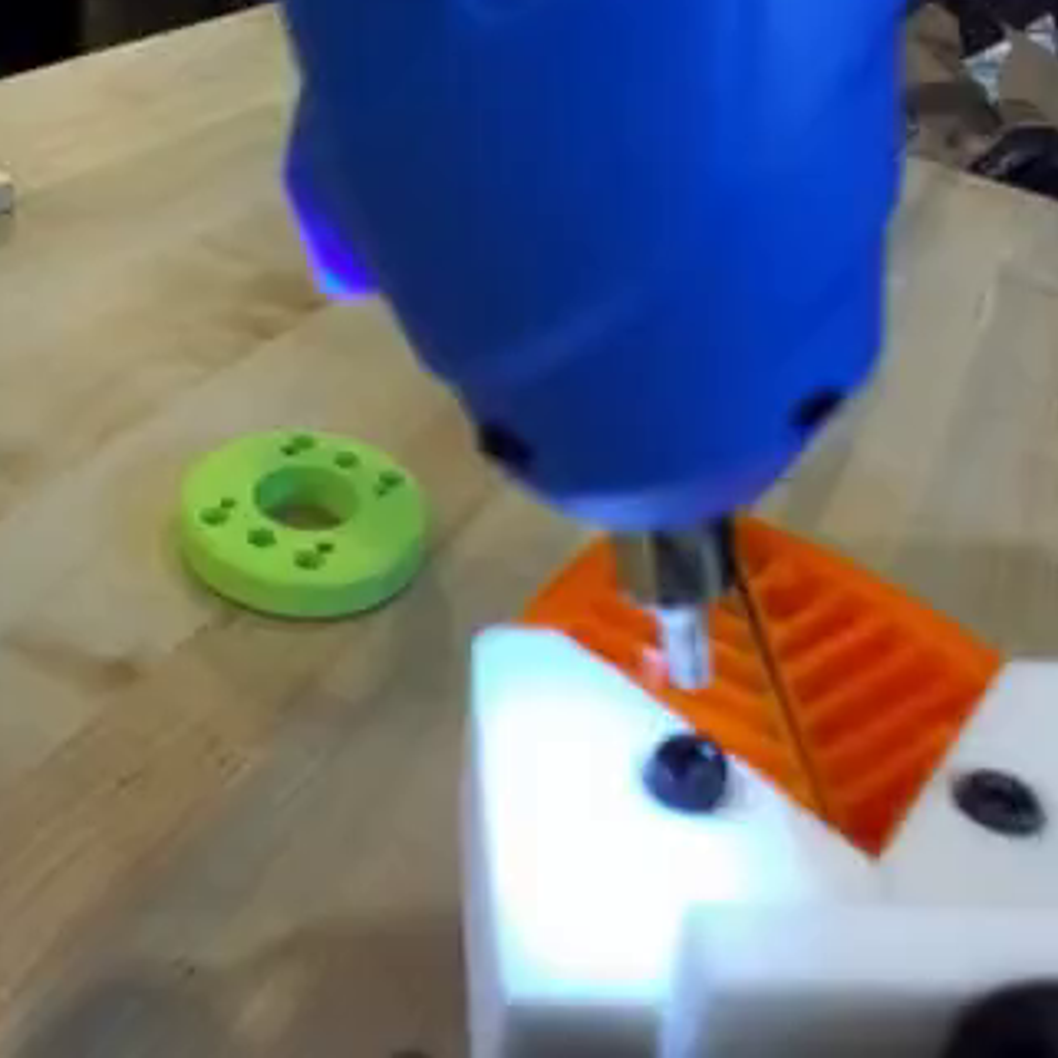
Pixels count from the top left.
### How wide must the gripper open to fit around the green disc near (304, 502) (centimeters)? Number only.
8.5

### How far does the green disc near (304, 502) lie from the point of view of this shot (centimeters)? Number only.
44.9

